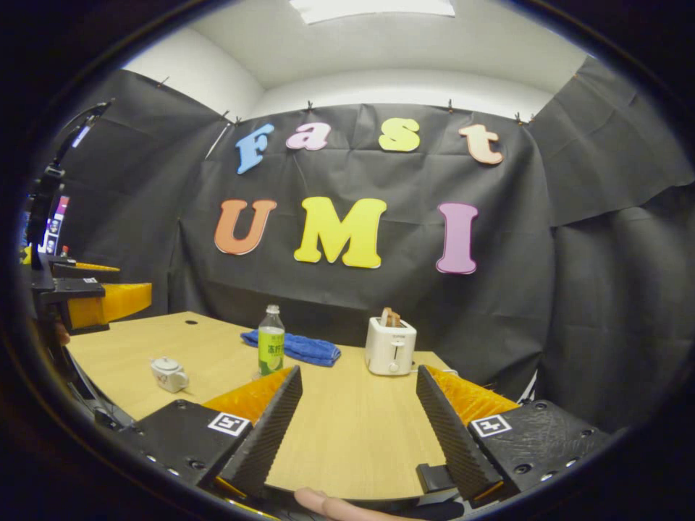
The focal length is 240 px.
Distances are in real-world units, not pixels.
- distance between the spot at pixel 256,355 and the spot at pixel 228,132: 170.6 centimetres.
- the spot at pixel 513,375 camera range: 61.8 centimetres.
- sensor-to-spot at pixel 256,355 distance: 64.3 centimetres.
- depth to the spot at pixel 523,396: 57.7 centimetres.
